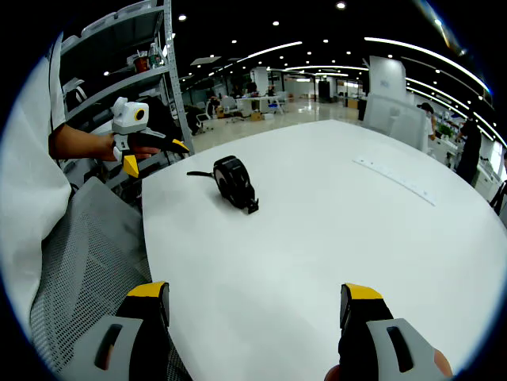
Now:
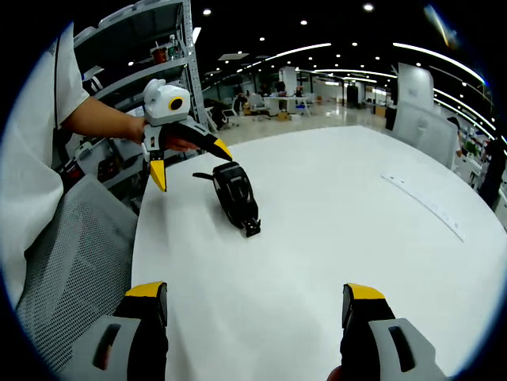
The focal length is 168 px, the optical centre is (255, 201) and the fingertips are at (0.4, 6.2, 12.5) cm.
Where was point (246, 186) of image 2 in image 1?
[245, 173]
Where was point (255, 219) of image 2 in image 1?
[253, 199]
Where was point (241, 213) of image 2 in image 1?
[242, 194]
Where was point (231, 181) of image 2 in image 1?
[233, 169]
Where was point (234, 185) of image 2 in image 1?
[235, 172]
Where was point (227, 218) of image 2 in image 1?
[229, 202]
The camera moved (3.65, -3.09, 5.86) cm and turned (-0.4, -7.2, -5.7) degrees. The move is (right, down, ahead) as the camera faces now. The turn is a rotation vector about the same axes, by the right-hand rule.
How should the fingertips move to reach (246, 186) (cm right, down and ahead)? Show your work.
Match in image 1: (245, 173)
Lens distortion: small
With the camera's turn undone = (245, 173) rotated by (0.4, 7.2, 5.7) degrees = (269, 172)
Shift in x = 269 - 246 = 23 px
Pixels from centre = 269 - 255 = 14 px
Depth = (focal length · move right - pixels from centre · move ahead) / shift = (168 · 3.65 - 14 · 5.86) / 23 = (613.2 - 82.04) / 23 = 531.16 / 23 = 23.1 cm
Right of the camera = (x - centre x) · depth / focal length = (246 - 255) · 23.1 / 168 = -1.2 cm
Down from the camera = (y - centre y) · depth / focal length = (186 - 201) · 23.1 / 168 = -2.1 cm
From the fingertips = (right, down, depth) - fingertips = (-1.2, -2.1, 23.1) - (0.4, 6.2, 12.5) = (-1.6, -8.3, 10.6) cm
Between the fingers? no
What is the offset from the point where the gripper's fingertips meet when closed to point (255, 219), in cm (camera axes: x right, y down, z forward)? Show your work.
Match in image 1: (253, 199)
Lens distortion: small
With the camera's turn undone = (253, 199) rotated by (0.4, 7.2, 5.7) degrees = (274, 199)
Shift in y = 199 - 219 = -20 px
Pixels from centre = 199 - 201 = -2 px
Depth = (focal length · move down - pixels from centre · move ahead) / shift = (168 · (-3.09) - (-2) · 5.86) / (-20) = (-519.12 - (-11.72)) / (-20) = -507.4 / (-20) = 25.4 cm
Right of the camera = (x - centre x) · depth / focal length = (255 - 255) · 25.4 / 168 = 0.0 cm
Down from the camera = (y - centre y) · depth / focal length = (219 - 201) · 25.4 / 168 = 2.7 cm
From the fingertips = (right, down, depth) - fingertips = (0.0, 2.7, 25.4) - (0.4, 6.2, 12.5) = (-0.4, -3.5, 12.9) cm
Between the fingers? no
